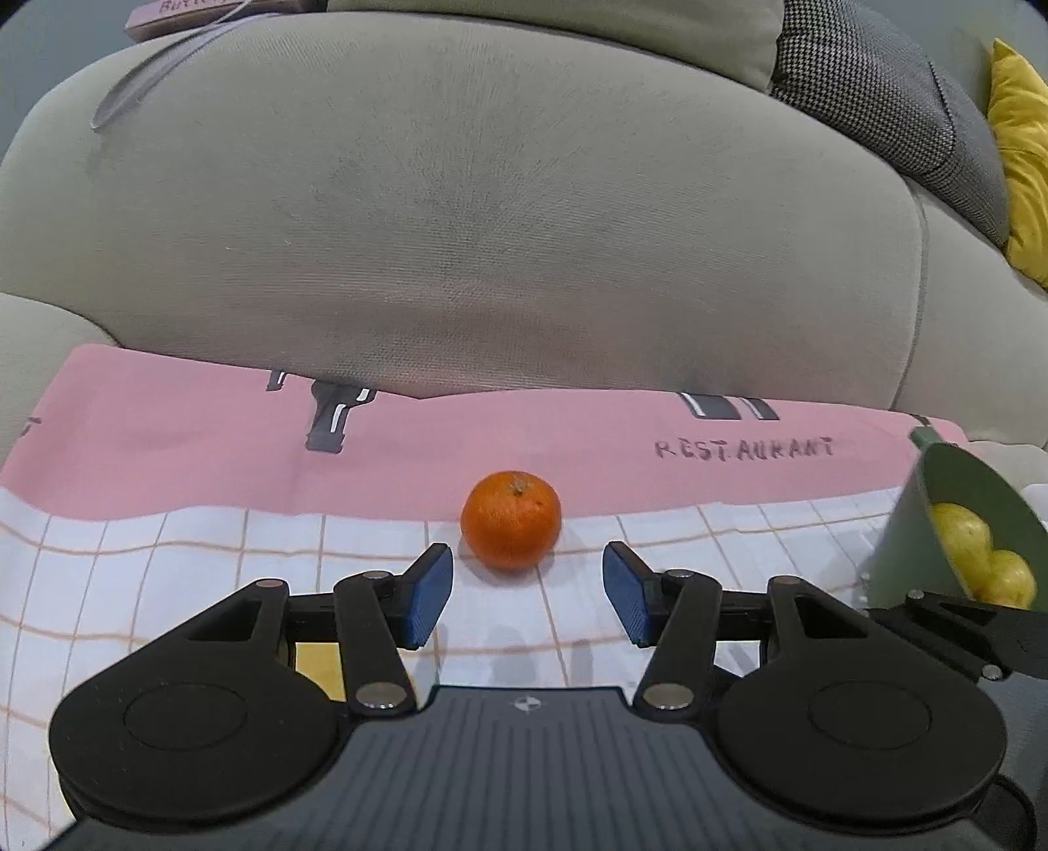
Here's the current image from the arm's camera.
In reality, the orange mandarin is 1.6 inches wide.
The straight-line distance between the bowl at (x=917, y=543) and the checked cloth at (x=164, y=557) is 13.5 inches.
